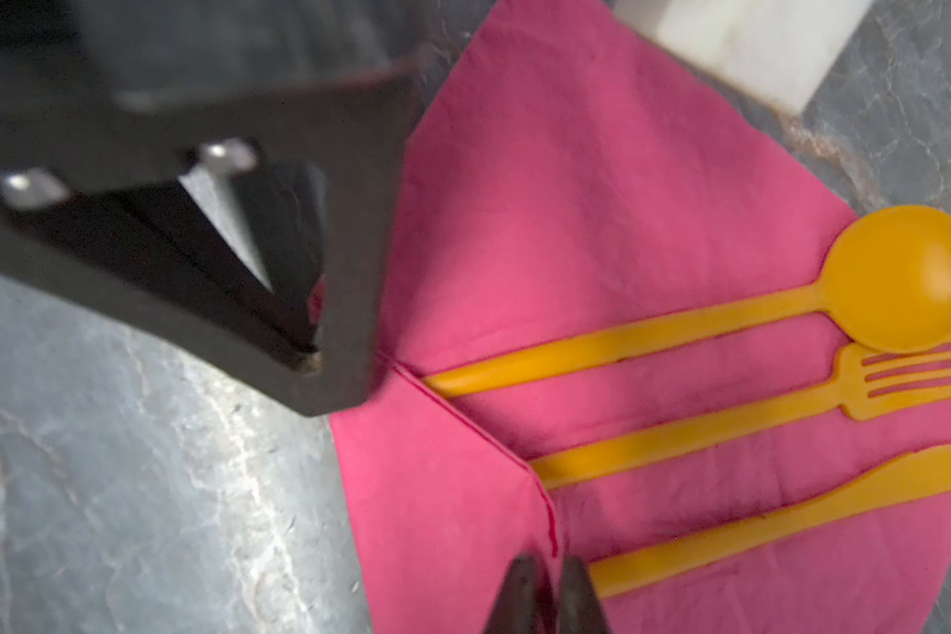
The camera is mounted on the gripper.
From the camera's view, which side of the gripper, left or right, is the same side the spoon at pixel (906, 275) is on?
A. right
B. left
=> A. right
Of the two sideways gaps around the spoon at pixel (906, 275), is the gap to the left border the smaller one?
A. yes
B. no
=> B. no
